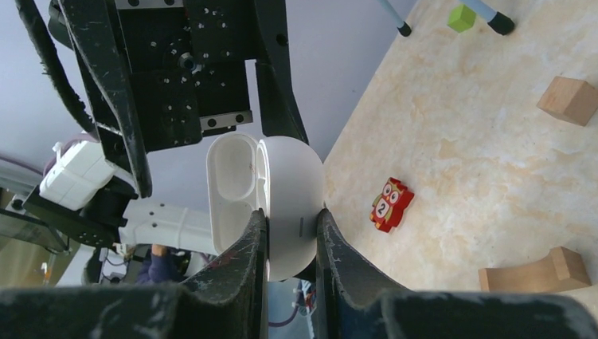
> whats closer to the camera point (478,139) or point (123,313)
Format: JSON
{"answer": "point (123,313)"}
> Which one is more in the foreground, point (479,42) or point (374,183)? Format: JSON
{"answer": "point (479,42)"}
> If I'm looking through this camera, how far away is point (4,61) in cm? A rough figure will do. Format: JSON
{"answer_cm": 67}
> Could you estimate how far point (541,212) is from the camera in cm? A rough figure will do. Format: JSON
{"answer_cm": 30}
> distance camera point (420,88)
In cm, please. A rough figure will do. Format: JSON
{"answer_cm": 54}
